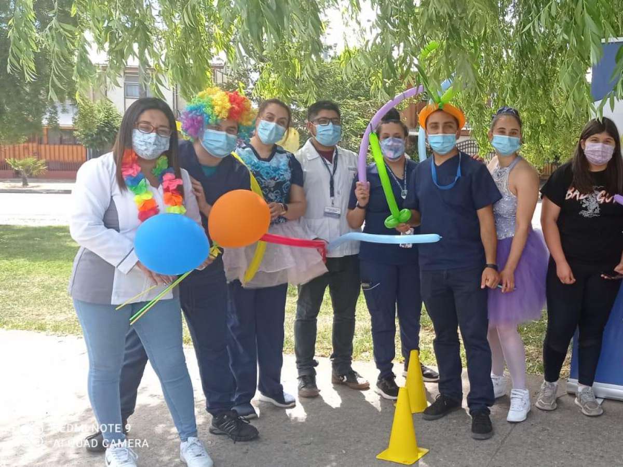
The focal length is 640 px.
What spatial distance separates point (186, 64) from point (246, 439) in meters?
2.71

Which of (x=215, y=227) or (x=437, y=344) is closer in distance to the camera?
(x=215, y=227)

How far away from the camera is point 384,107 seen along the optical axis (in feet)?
14.4

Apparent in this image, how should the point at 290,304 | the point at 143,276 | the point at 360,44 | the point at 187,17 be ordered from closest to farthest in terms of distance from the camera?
the point at 143,276 → the point at 187,17 → the point at 360,44 → the point at 290,304

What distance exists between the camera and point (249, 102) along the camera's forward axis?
3809 mm

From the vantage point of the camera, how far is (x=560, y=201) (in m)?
4.02

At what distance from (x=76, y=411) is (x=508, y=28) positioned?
15.6 feet

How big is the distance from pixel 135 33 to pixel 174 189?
3.59ft

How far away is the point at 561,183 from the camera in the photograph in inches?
159

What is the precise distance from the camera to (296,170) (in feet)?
13.9

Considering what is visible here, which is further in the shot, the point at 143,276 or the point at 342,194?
the point at 342,194

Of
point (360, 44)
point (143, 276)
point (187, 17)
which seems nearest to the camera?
point (143, 276)

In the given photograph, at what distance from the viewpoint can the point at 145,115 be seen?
10.6 ft

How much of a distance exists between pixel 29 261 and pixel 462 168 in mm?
9056

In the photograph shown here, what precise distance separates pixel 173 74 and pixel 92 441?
7.96 feet

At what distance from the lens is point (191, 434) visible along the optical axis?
3.47m

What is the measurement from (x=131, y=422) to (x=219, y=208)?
5.42 ft

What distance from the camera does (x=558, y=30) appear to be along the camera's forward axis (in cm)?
319

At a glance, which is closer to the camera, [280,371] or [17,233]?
[280,371]

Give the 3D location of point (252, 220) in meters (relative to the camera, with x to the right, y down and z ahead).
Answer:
(-0.32, -0.07, 3.49)

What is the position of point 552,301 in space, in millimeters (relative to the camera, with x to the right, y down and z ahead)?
(1536, 433, 4094)

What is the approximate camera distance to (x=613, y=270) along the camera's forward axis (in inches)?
156

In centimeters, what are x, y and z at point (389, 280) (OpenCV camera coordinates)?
(53, 32, 436)
